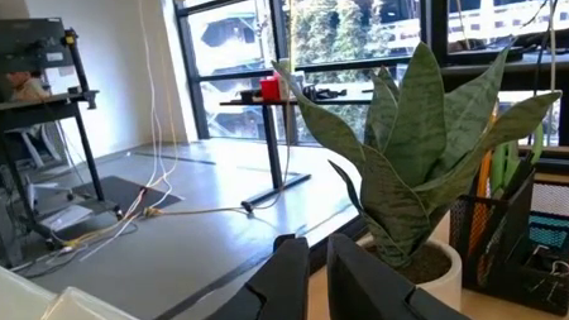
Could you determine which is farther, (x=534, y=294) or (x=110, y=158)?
(x=110, y=158)

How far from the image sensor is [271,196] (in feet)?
10.203

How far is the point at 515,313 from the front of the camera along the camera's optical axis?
0.351 m

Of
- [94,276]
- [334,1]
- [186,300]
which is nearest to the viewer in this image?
[186,300]

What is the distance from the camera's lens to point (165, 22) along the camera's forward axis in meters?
4.723

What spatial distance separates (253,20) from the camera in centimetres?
412.7

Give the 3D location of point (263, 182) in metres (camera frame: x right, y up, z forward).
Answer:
(-0.176, -0.194, 3.422)

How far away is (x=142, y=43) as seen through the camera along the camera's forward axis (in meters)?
4.691

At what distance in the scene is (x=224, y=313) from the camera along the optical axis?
0.208 feet

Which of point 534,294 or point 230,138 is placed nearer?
point 534,294

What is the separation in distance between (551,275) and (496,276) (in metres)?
0.045

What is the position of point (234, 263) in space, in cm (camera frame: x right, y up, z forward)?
(-27.2, -56.3, 219.0)

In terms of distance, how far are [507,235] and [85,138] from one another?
311.1cm

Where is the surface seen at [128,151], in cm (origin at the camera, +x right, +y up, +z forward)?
(-191.2, 10.4, 499.3)

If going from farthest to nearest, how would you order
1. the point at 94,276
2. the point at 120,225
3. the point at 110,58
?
the point at 110,58, the point at 120,225, the point at 94,276

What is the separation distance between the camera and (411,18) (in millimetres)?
3115

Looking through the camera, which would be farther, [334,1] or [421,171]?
[334,1]

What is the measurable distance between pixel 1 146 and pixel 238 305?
3215mm

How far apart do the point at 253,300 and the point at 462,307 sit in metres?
0.362

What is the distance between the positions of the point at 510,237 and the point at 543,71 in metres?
0.696

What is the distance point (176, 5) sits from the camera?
474.6 cm

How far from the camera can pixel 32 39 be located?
8.213 feet

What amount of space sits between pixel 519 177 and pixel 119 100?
4813mm
